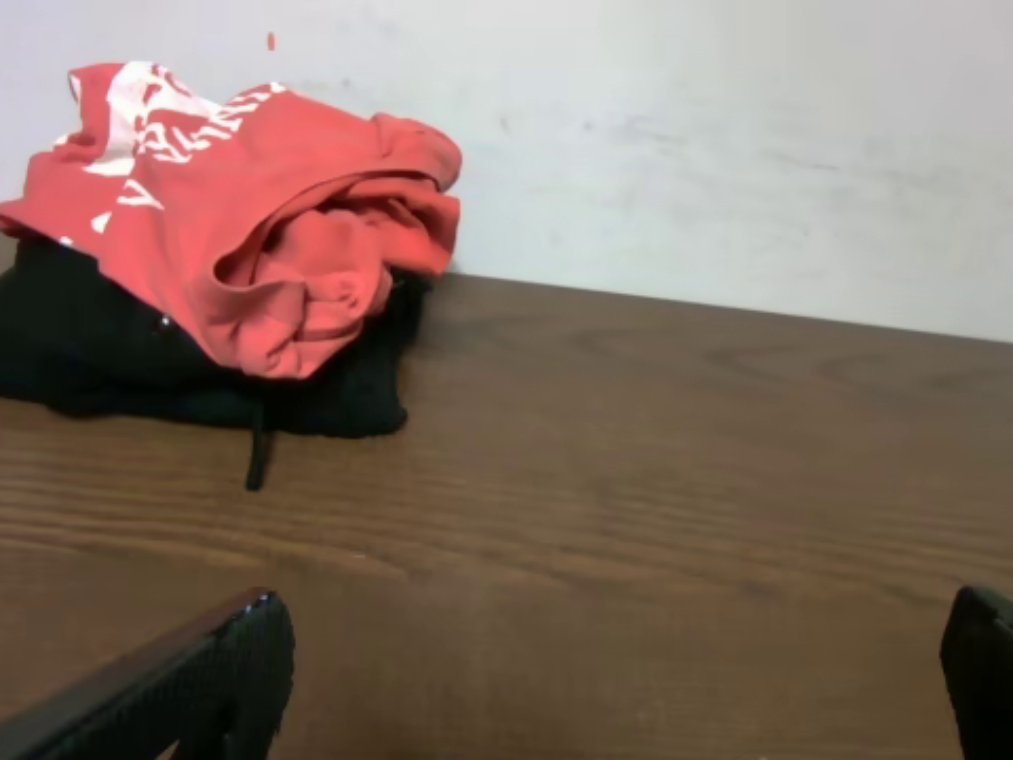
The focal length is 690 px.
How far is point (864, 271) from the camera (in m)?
0.64
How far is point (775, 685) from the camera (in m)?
0.30
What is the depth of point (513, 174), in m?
0.57
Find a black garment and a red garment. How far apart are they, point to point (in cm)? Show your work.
Black garment: pixel (60, 345), depth ≈ 33.3 cm
Red garment: pixel (247, 203), depth ≈ 32.7 cm
Gap in the image plane ≈ 11.8 cm
Depth gap = 33.3 - 32.7 = 0.6 cm
Straight-line distance = sqrt(gap in the image plane^2 + depth gap^2) = sqrt(11.8^2 + 0.6^2) = 11.8 cm
